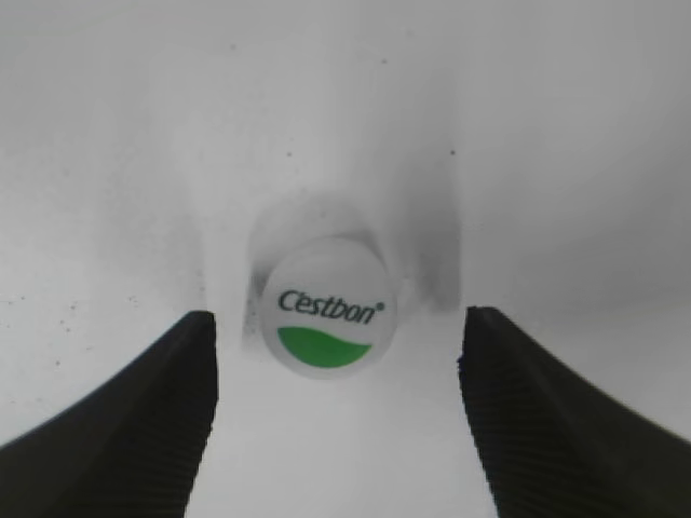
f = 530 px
How long would a straight line from the spot at pixel column 76, row 243 to the cap at pixel column 326, row 308 be, in m? Digits only.
Answer:
0.057
How long would a straight line from the spot at pixel column 499, row 190 to the spot at pixel column 570, row 377 be, in m? Digits only.
Answer:
0.041
How long would a straight line from the spot at pixel column 598, row 255 to the spot at pixel column 588, row 266 be, in m? Digits only.
Answer:
0.003
How long would a straight line from the spot at pixel column 592, row 255 to the spot at pixel column 621, row 243 be, in m? Digits only.
Answer:
0.006
Looking from the camera, how much further away is the spot at pixel column 588, row 266 than the spot at pixel column 570, row 377, in m? Digits only.
Answer:
0.028
